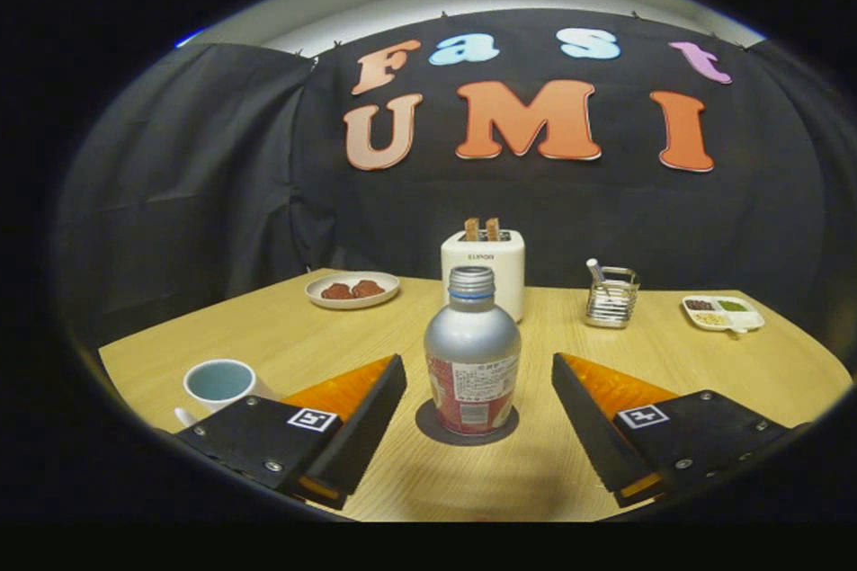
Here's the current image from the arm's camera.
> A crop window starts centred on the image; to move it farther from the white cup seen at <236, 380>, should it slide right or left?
Right
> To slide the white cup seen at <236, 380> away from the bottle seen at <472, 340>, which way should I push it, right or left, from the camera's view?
Left
